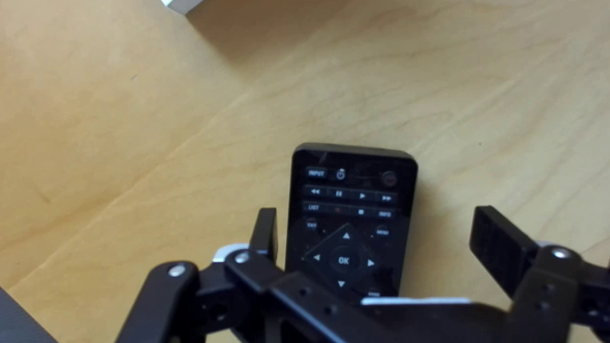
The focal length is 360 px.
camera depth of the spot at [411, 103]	17.4 cm
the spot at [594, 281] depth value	11.0 cm
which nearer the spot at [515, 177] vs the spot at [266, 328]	the spot at [266, 328]
